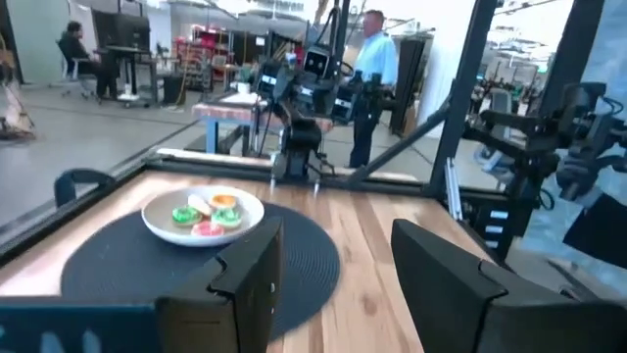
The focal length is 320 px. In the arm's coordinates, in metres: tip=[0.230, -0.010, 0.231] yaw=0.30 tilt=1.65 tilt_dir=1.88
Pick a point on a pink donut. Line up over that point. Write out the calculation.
Pink donut: at (206, 228)
Where the gripper would land: below the image
Gap right in the image ≈ -0.166 m
Gap up in the image ≈ 0.361 m
Image right, in the arm's axes = (cos(yaw), sin(yaw)) = (cos(0.30), sin(0.30)) = (0.955, 0.296)
Image up, in the arm's axes = (-sin(yaw), cos(yaw)) = (-0.296, 0.955)
Move = gap right * image right + gap up * image up = -0.166 * (0.955, 0.296) + 0.361 * (-0.296, 0.955) = (-0.265, 0.296) m
Target = tip + move = (0.230, -0.010) + (-0.265, 0.296) = (-0.035, 0.286) m
Length of the move = sqrt((-0.265)^2 + 0.296^2) = 0.397 m
Already lined up (within 0.02 m)? 0.397 >= 0.02, so no
